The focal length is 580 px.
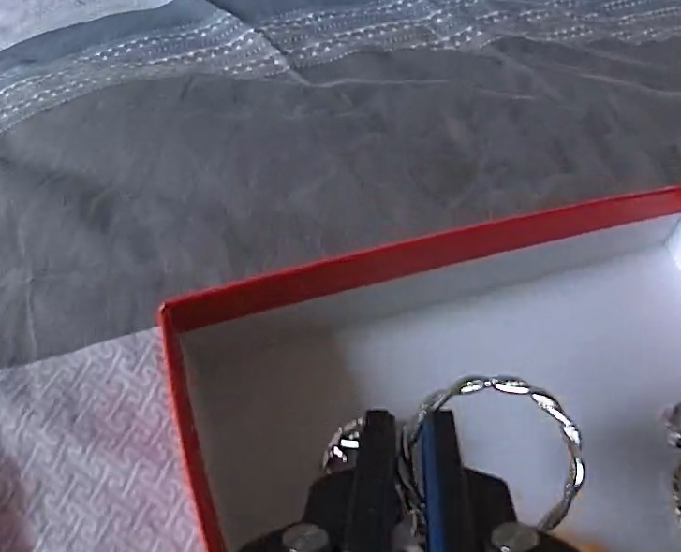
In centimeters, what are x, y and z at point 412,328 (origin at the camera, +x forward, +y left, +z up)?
(19.3, -2.4, -1.8)

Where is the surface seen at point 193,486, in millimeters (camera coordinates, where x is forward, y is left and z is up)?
(128, 36, -50)

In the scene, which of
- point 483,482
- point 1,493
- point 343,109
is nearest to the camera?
point 483,482

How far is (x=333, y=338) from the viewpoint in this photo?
7.44 inches

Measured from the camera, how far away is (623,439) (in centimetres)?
17.4

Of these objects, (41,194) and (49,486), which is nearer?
(49,486)

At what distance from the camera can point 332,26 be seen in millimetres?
325

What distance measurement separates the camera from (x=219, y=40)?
310 mm

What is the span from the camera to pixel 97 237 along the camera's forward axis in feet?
0.715

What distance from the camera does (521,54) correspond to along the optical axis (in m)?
0.317

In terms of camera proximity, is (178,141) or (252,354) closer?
(252,354)

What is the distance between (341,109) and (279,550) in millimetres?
228

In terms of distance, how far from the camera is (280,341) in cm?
18.3

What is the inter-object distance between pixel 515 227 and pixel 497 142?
0.095 m

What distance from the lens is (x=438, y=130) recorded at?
0.865ft

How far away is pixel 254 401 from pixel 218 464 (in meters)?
0.023

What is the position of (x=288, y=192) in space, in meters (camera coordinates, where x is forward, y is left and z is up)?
(0.235, 0.022, 0.034)

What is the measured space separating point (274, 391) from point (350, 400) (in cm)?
2.4

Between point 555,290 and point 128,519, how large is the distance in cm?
16.8

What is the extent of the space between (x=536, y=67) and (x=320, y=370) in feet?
0.755

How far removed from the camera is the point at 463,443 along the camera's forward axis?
0.173m

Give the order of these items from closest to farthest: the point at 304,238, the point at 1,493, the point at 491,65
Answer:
the point at 1,493, the point at 304,238, the point at 491,65

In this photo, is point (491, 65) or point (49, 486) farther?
point (491, 65)
